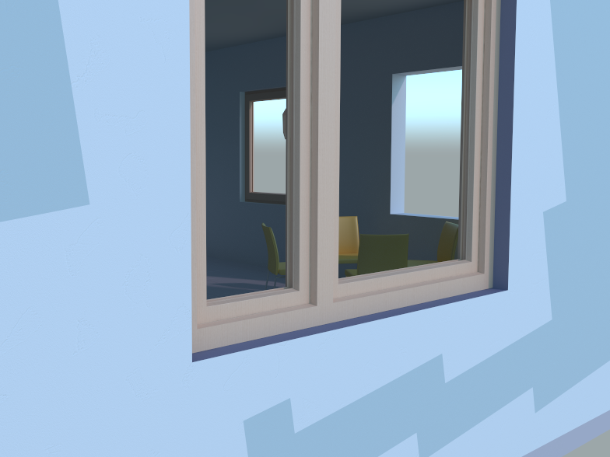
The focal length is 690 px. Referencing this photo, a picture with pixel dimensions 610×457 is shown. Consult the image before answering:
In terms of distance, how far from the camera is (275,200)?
7592mm

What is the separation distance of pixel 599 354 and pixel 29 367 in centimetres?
275

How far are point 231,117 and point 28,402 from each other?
6.74 meters

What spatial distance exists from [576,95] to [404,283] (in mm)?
1246

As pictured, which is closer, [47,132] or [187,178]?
[47,132]

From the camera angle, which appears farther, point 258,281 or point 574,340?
point 258,281

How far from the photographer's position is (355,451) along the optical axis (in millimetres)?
2186

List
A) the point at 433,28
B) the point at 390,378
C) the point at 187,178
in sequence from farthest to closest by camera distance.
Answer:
the point at 433,28 > the point at 390,378 > the point at 187,178

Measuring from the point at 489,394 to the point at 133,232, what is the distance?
1.69m

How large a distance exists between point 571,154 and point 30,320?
238 cm

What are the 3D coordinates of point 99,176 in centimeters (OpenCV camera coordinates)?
(-46, -12, 152)

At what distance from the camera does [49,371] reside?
1.47m

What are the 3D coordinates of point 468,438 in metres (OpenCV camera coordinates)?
(0.61, 0.78, 2.63)

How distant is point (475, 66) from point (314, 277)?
3.67ft

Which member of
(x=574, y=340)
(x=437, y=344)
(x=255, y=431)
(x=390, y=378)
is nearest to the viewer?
(x=255, y=431)

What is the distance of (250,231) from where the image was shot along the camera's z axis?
7.85 meters

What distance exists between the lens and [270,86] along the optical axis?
7442mm

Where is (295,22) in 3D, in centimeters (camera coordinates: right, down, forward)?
(-3, -61, 202)

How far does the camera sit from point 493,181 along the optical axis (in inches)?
108

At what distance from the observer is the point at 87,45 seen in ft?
4.83

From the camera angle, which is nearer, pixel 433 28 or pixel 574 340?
pixel 574 340

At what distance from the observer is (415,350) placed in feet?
7.74

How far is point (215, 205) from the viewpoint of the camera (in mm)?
8316
